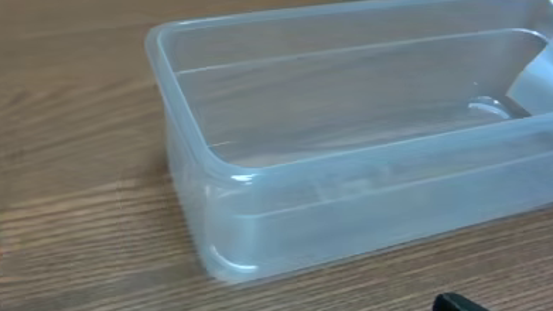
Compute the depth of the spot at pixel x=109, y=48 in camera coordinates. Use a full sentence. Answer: From the lens, the spot at pixel x=109, y=48 is about 41.1 centimetres away.
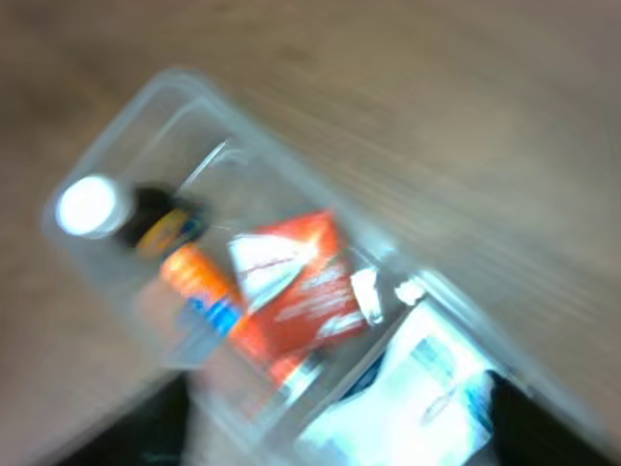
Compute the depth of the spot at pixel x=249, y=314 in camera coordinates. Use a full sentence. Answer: From the lens, the spot at pixel x=249, y=314 is about 32.1 centimetres away.
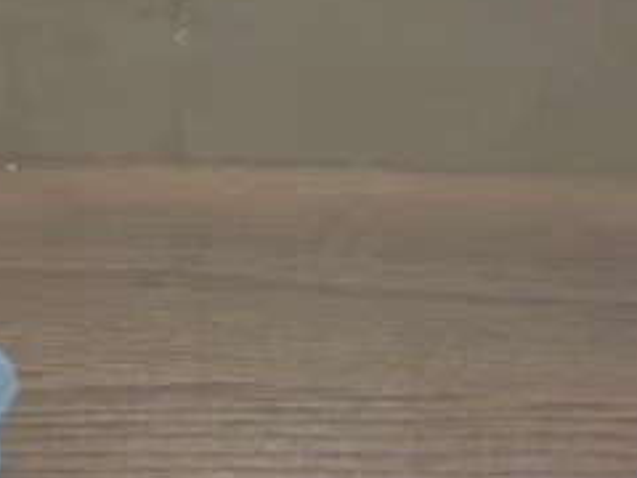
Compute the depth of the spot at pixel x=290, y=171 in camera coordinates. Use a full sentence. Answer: From the lens, the spot at pixel x=290, y=171 is about 63.5 centimetres away.
